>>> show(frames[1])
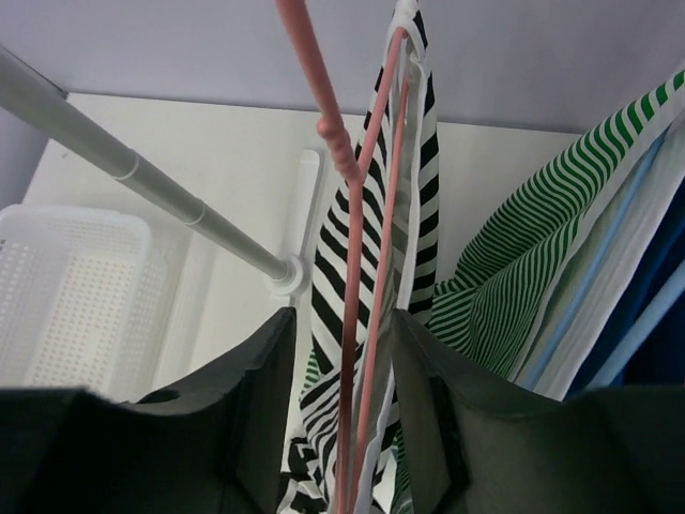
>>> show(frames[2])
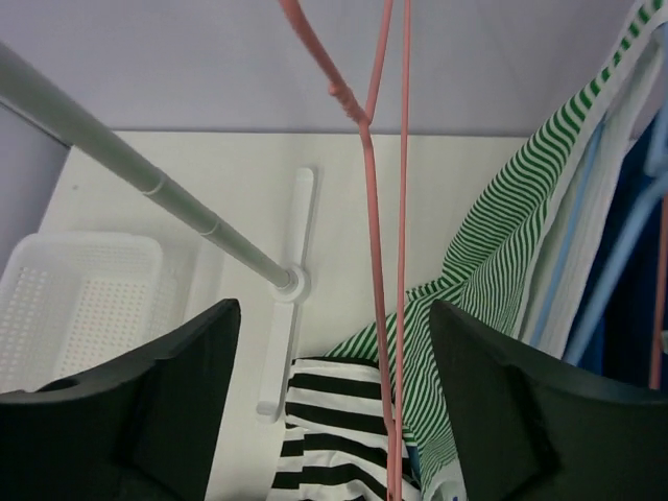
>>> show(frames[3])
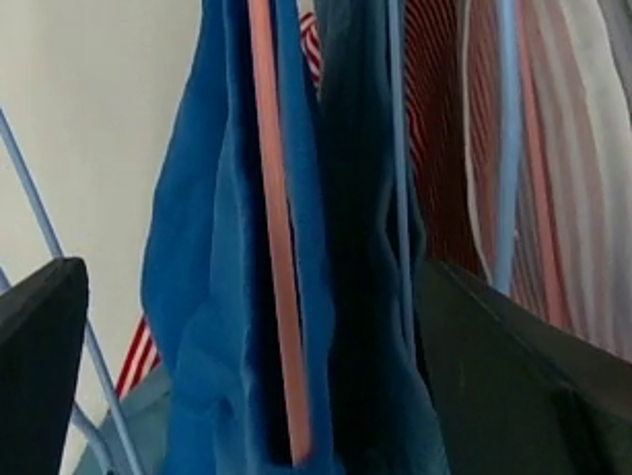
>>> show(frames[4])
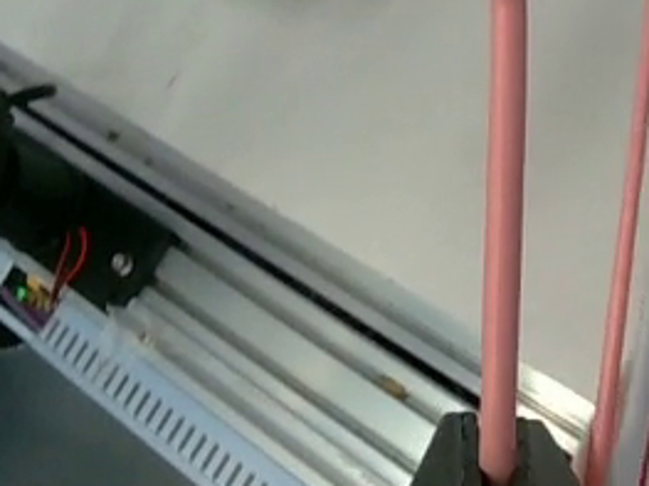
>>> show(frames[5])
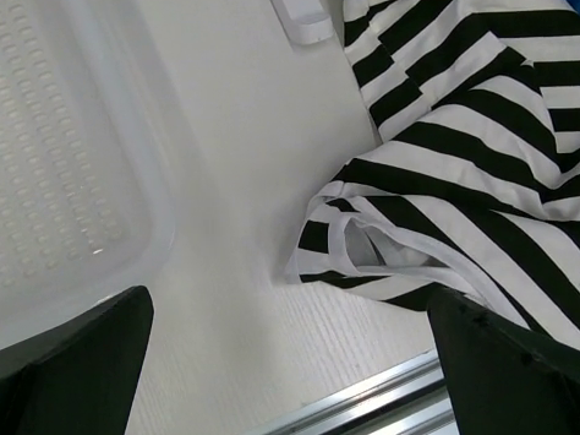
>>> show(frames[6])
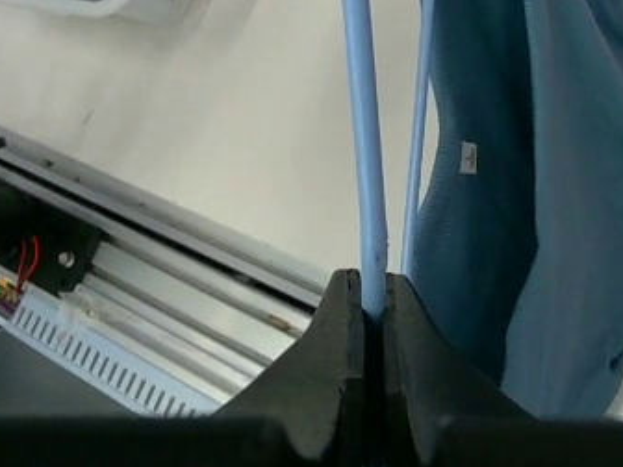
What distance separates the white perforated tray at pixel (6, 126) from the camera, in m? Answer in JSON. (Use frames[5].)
{"result_m": 0.355}

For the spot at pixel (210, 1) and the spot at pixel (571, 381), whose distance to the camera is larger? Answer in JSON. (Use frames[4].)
{"result": "spot at pixel (210, 1)"}

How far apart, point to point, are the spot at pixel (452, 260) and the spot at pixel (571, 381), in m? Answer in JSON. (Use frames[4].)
{"result_m": 0.103}

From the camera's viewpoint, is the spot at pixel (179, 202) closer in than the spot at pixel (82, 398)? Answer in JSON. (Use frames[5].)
{"result": false}

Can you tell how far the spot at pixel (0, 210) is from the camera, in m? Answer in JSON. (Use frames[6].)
{"result_m": 0.659}

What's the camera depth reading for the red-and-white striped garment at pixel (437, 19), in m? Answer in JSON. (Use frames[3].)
{"result_m": 0.361}

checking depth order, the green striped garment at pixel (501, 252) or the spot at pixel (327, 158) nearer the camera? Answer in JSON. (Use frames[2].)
{"result": "green striped garment at pixel (501, 252)"}

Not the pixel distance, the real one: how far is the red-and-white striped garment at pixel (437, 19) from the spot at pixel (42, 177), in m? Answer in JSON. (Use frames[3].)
{"result_m": 0.349}

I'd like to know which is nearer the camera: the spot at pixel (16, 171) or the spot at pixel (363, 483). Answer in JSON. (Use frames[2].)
{"result": "spot at pixel (363, 483)"}

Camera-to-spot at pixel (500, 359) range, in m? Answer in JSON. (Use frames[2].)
{"result_m": 0.089}

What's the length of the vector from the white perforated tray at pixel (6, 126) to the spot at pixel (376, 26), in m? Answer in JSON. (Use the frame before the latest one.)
{"result_m": 0.294}

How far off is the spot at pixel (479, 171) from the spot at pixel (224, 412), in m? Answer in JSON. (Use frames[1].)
{"result_m": 0.554}

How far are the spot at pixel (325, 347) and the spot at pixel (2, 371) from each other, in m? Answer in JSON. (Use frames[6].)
{"result_m": 0.656}

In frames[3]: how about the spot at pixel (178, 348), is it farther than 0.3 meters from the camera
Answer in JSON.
{"result": true}

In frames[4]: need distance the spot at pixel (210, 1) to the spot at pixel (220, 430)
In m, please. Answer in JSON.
{"result_m": 0.309}

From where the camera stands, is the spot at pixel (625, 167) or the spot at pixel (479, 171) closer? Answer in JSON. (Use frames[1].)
{"result": "spot at pixel (625, 167)"}

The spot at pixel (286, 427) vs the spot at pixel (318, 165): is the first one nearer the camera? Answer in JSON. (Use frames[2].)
{"result": true}

